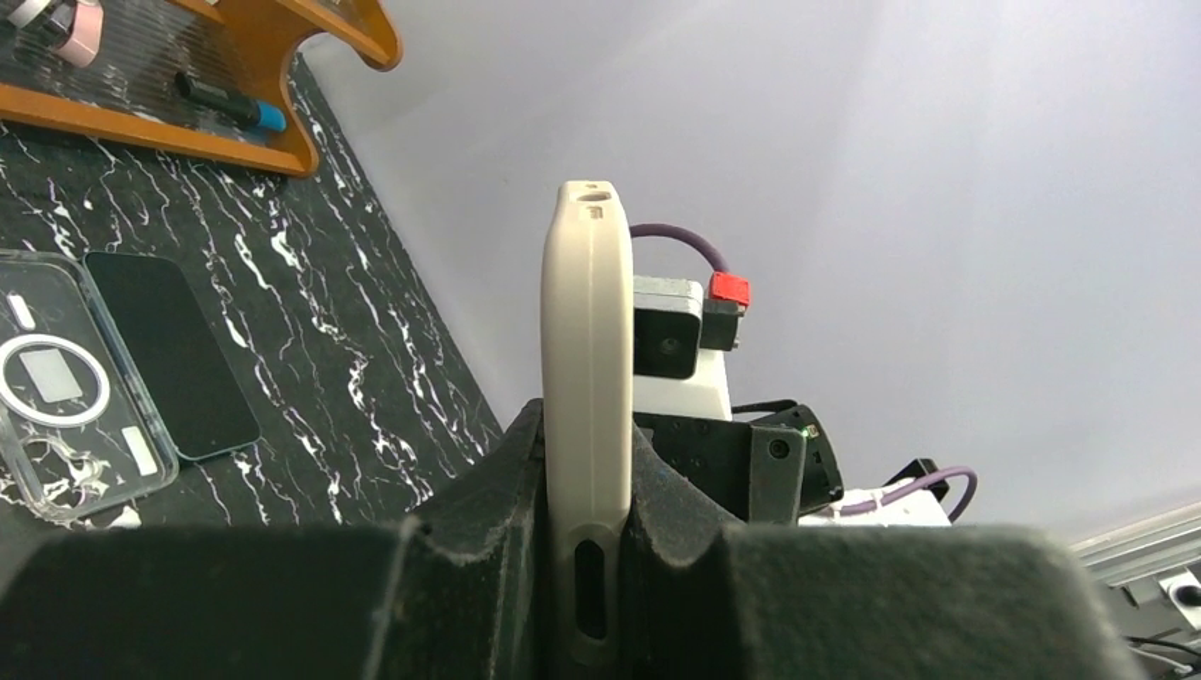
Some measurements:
Query: How long is it, the dark phone (cm)? Answer in a sentence.
Result: It measures roughly 14.7 centimetres.
Query: Can you tell how far the case is from the camera (cm)? Answer in a sentence.
Result: The case sits about 32.7 centimetres away.
Query: How far does the camera sit from the dark phone (cm)? Tell me briefly.
Result: 39.9 centimetres or so.
